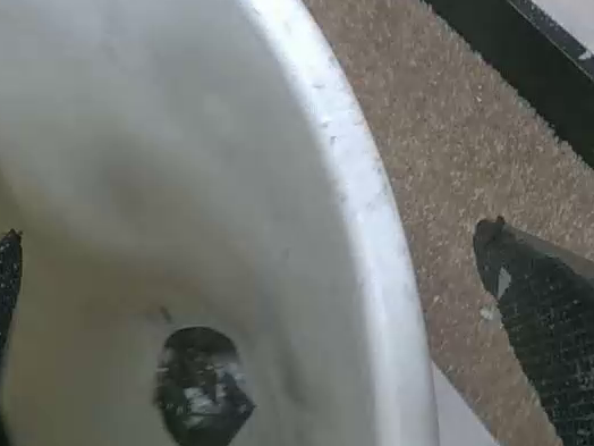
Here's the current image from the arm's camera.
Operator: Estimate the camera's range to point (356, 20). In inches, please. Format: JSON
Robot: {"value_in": 17.6}
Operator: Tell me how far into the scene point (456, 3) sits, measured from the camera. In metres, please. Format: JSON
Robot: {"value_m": 0.429}
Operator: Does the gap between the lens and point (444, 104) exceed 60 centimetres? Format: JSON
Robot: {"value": false}
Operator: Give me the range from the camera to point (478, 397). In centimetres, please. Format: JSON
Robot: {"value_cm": 37.1}
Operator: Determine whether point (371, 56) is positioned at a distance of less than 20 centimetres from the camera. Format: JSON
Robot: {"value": false}
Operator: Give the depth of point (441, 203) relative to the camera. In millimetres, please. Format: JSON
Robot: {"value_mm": 408}
